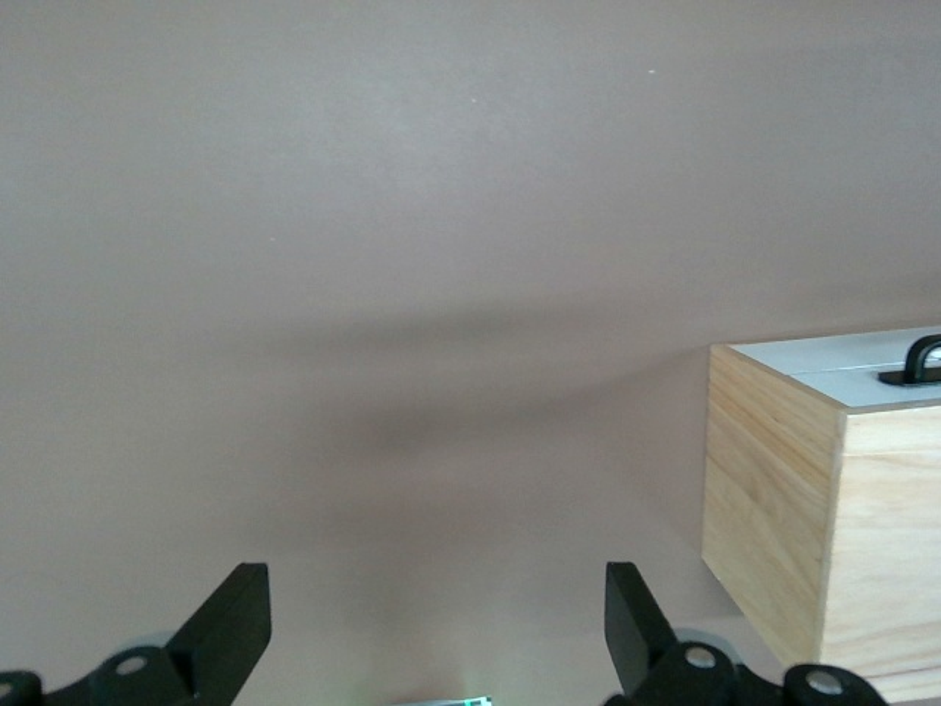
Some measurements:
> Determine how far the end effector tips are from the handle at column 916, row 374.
Distance is 446 millimeters.
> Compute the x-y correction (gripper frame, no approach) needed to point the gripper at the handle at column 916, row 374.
Move the gripper 350 millimeters to the right and 27 millimeters up.
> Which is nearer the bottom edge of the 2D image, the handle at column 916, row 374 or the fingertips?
The fingertips are nearer the bottom of the 2D image than the handle at column 916, row 374.
